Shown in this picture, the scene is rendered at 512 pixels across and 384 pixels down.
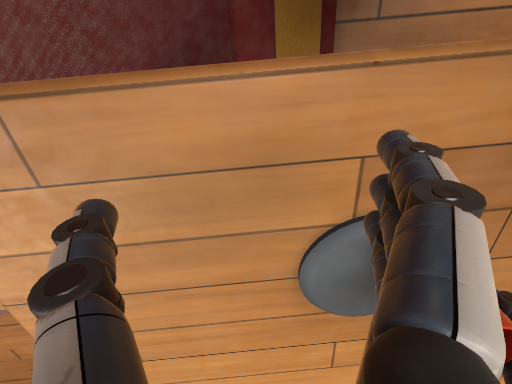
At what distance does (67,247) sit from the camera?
0.097m

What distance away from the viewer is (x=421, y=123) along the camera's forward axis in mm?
261

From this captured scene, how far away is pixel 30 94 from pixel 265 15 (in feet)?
2.636

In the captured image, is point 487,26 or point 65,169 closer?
point 65,169

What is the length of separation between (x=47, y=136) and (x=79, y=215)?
18.9cm

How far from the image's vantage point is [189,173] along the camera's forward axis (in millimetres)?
275

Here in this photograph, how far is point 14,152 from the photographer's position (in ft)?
0.831

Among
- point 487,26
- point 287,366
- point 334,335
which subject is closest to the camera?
point 334,335

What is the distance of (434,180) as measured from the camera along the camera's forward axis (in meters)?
0.077

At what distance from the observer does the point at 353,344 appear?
469 millimetres

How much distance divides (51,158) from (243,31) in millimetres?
787

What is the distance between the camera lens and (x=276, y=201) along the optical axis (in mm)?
300

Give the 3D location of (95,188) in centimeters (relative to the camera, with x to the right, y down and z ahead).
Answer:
(-17.3, -0.4, 27.8)

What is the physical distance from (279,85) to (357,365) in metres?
0.550

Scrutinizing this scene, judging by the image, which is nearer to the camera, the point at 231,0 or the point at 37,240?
the point at 37,240

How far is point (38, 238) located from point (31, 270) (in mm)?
61

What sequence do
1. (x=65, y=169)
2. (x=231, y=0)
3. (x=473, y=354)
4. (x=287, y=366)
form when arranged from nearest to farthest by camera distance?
1. (x=473, y=354)
2. (x=65, y=169)
3. (x=287, y=366)
4. (x=231, y=0)

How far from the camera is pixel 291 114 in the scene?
9.80 inches

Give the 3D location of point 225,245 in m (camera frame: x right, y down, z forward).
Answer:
(-0.039, 0.069, 0.330)

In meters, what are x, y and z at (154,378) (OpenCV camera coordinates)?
(-0.194, 0.357, 0.493)

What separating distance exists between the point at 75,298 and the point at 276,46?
3.139 ft

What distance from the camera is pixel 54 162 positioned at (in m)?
0.261

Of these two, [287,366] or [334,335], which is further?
[287,366]
